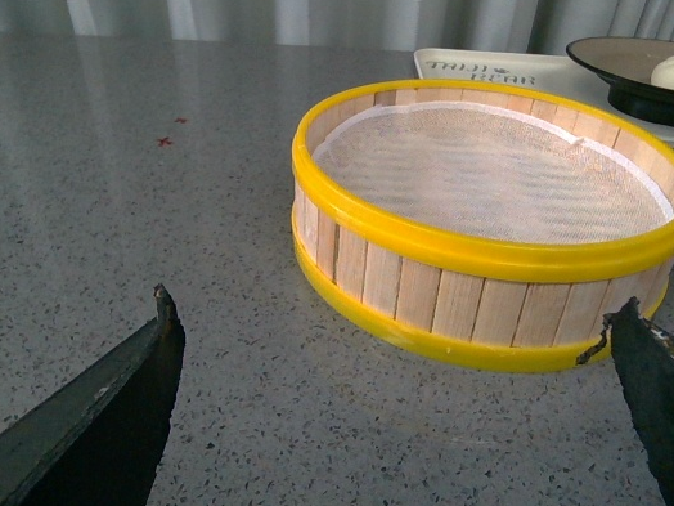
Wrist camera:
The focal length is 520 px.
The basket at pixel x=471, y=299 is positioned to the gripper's right.
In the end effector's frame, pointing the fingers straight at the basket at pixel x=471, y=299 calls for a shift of 44 millimetres right and 68 millimetres down.
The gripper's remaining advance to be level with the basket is 94 millimetres.
